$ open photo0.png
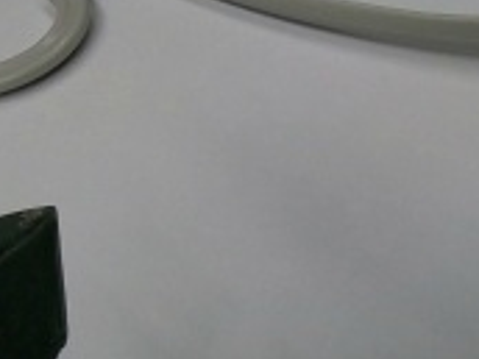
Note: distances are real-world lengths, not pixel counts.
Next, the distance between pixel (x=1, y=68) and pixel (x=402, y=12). 0.134 m.
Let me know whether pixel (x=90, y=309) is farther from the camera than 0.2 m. No.
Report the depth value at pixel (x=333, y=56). 0.198 m.
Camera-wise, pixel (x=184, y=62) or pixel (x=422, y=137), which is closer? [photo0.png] Pixel (x=422, y=137).
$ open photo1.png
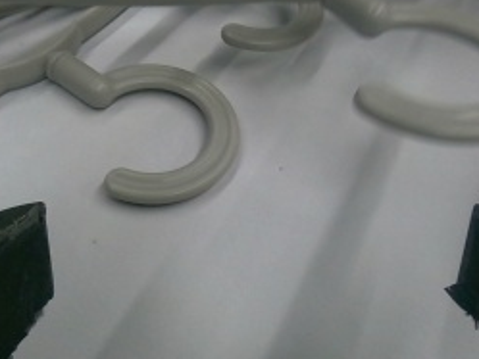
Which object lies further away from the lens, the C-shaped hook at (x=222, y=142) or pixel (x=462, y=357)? The C-shaped hook at (x=222, y=142).
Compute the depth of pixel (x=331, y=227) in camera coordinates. 0.151 m.
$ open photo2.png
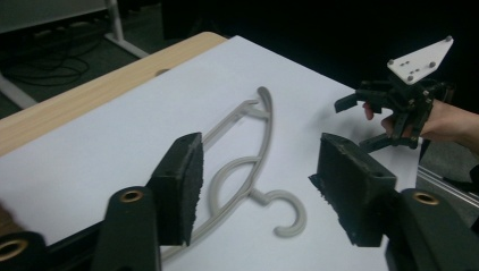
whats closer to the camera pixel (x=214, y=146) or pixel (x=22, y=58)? Pixel (x=214, y=146).
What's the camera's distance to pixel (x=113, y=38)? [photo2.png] 1.856 m.
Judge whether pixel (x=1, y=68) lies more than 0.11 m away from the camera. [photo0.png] Yes.
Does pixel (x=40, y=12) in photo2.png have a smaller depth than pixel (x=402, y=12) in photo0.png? No.
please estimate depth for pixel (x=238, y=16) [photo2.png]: 0.964 m.
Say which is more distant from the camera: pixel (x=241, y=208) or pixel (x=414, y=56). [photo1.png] Pixel (x=414, y=56).
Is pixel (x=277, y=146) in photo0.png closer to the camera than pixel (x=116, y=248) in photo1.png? No.
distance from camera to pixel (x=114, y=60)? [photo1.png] 0.184 m.
